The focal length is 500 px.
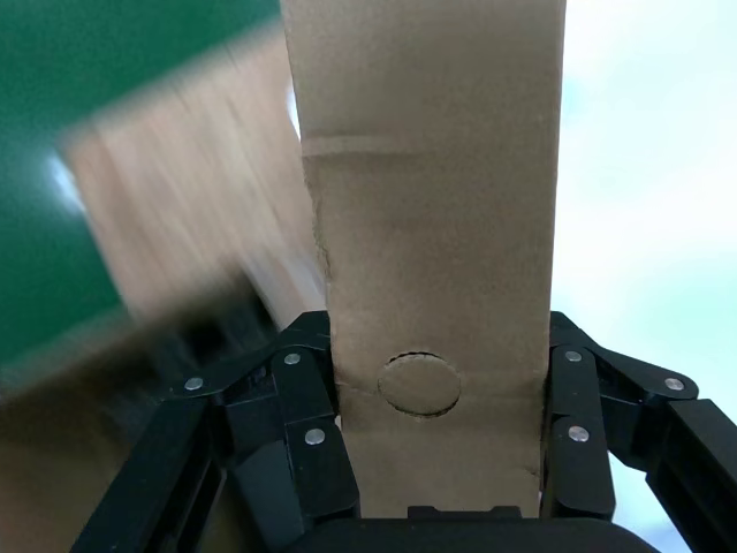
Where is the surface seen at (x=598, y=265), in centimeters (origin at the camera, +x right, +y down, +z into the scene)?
(21.9, -1.1, 46.4)

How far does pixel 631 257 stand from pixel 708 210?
0.08 meters

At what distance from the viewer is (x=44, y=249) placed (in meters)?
0.53

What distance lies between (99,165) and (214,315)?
0.18 m

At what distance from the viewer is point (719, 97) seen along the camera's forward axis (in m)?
0.43

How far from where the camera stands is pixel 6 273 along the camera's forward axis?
0.54 meters

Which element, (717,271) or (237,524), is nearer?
(717,271)

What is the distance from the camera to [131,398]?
53.3 cm

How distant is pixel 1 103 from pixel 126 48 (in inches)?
5.43

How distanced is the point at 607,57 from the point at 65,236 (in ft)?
1.82

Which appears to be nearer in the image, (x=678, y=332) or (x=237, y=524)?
(x=678, y=332)

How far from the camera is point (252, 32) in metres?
0.49

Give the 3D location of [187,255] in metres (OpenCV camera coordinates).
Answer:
(-0.174, -0.021, 0.495)

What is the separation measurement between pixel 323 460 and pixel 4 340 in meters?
0.59

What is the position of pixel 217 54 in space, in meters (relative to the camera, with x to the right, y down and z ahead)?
(-0.144, -0.213, 0.491)

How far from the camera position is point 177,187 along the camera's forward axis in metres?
0.49

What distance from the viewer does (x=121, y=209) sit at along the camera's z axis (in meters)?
0.50

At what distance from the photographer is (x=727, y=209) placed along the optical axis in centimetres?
44.5

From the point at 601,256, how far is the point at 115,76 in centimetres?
50.0

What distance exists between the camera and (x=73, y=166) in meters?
0.50

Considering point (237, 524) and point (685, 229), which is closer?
point (685, 229)
